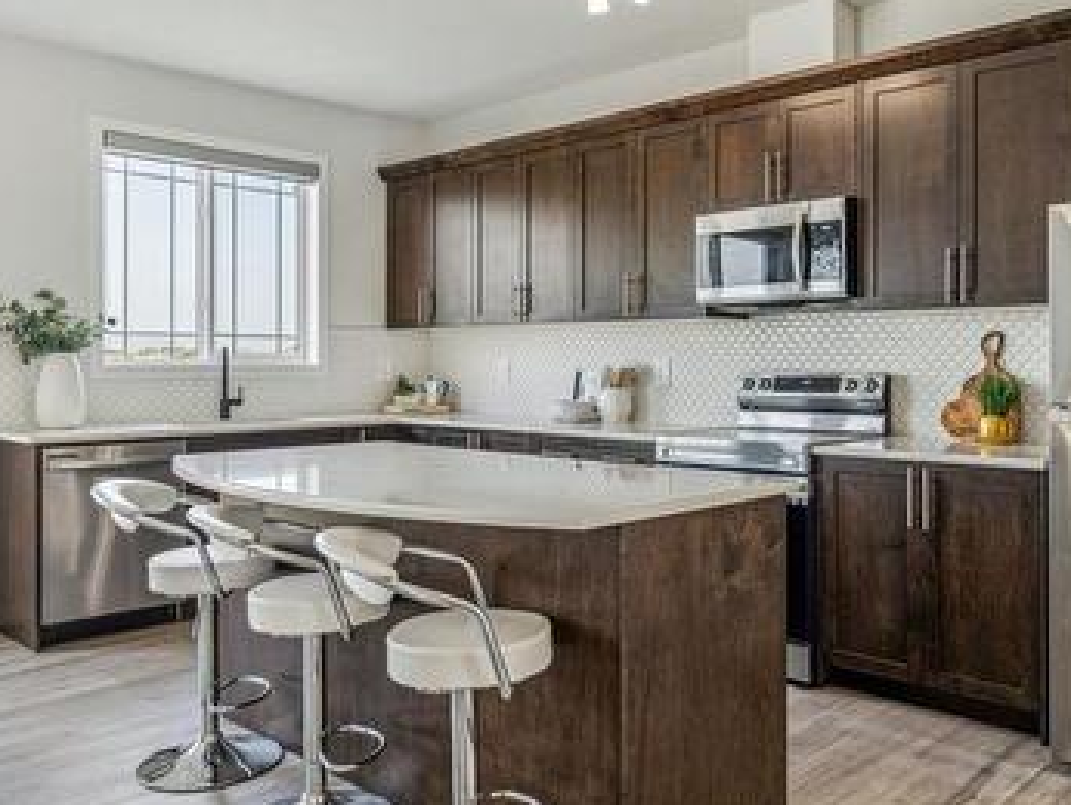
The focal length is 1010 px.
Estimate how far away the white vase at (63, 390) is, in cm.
465.6
